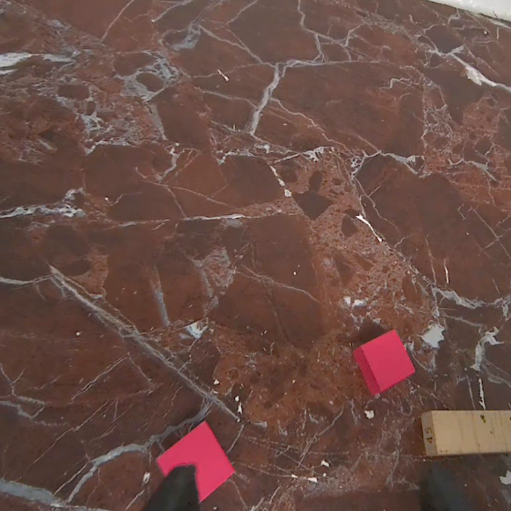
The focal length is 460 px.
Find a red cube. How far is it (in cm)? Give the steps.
Position in the image: (195, 452)
Endpoints: (179, 441), (215, 487)
Size in the image = sqrt((215 - 179)^2 + (487 - 441)^2) = 58 px
Real size: about 3.0 cm
Distance from the camera = focal length * real size / size in the image = 460 * 3.0 / 58 = 23.8 cm
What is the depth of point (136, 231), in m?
0.305
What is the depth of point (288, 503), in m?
0.266
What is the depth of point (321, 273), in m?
0.338
